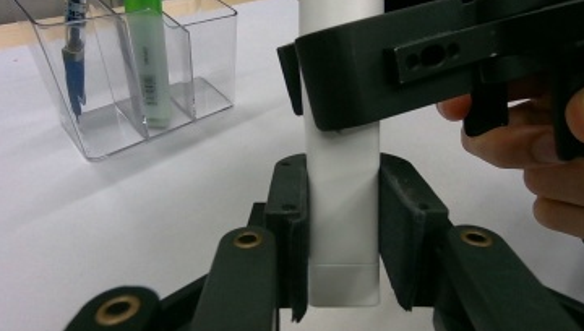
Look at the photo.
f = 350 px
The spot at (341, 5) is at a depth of 0.08 m.
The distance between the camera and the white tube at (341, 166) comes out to 0.08 m.
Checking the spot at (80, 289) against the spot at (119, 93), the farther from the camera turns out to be the spot at (119, 93).
